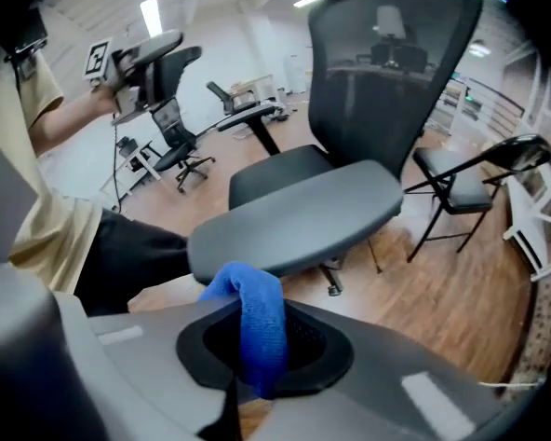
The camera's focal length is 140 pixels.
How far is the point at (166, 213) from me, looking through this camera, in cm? 144.0
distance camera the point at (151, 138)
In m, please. 2.288
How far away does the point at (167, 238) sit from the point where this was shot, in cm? 40.3
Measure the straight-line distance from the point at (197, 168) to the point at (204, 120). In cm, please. 209.3
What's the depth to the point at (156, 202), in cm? 169.0
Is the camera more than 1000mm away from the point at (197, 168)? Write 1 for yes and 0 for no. 1
